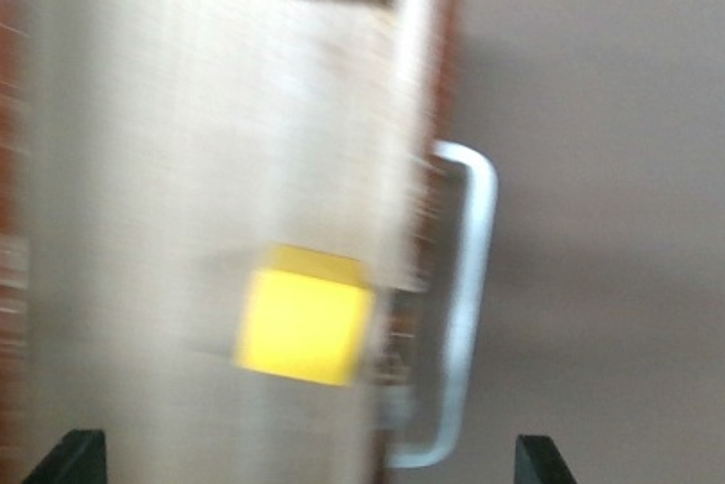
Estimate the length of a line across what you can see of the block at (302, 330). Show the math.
Actual size ~ 6.2 cm
Opposite edges: (292, 378), (320, 252)
Apparent size = sqrt((320 - 292)**2 + (378 - 252)**2) = 129 px
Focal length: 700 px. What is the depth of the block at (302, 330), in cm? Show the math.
Depth = focal length * actual size / apparent size = 700 * 6.2 / 129 = 33.6 cm
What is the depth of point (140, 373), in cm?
36.9
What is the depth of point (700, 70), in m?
0.454
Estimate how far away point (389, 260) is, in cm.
31.8
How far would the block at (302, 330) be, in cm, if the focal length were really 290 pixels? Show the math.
Depth = focal length * actual size / apparent size = 290 * 6.2 / 129 = 13.9 cm
